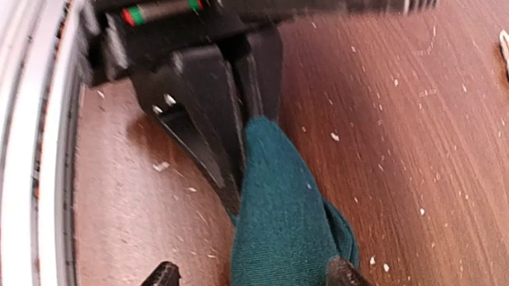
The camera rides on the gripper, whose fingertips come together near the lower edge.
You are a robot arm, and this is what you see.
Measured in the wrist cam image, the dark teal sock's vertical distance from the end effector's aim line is 0.7 centimetres up.
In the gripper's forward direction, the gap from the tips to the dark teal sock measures 1.5 centimetres.
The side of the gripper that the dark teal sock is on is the right.
